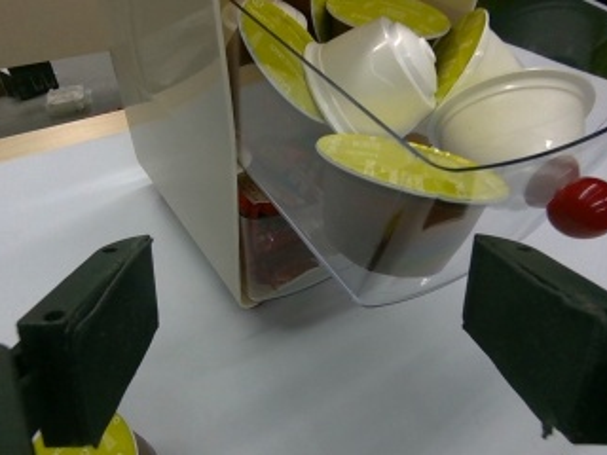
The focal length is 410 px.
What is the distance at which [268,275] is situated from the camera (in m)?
0.20

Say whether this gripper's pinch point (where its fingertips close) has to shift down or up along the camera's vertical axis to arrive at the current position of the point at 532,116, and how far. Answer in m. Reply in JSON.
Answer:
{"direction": "up", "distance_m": 0.042}

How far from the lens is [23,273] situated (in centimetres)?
24.1

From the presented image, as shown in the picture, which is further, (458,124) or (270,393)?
(270,393)

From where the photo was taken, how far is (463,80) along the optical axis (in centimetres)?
14.5

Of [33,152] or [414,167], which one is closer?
[414,167]

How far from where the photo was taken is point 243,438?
0.18 m

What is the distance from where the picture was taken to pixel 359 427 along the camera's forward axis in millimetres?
189

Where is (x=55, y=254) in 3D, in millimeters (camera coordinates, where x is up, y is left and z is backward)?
(-18, 159, -255)

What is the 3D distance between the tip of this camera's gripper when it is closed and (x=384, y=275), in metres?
0.02

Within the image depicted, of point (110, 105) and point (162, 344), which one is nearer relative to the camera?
point (162, 344)

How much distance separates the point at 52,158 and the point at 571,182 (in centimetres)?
36.0

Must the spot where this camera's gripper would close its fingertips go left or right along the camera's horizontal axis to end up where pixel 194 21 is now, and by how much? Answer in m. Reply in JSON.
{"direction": "left", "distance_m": 0.038}

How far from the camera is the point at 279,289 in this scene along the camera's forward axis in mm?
216

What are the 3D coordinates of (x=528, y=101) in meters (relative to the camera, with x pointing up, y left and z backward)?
(0.040, -0.070, -0.133)

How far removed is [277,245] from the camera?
0.19m

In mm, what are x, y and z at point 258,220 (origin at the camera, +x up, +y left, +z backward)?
(3, 19, -172)

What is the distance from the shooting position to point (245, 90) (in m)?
0.14

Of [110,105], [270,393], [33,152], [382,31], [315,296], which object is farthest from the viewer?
[110,105]

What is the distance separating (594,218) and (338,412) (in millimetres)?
134

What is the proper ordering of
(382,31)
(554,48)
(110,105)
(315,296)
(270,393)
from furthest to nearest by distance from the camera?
(110,105)
(315,296)
(270,393)
(554,48)
(382,31)

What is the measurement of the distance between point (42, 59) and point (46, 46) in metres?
0.05

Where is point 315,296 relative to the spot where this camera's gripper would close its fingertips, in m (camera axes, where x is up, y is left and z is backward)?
(-0.033, -0.004, -0.128)

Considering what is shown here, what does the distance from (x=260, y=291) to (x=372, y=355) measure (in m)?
0.07

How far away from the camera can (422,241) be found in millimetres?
109

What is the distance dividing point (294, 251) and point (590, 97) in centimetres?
12.9
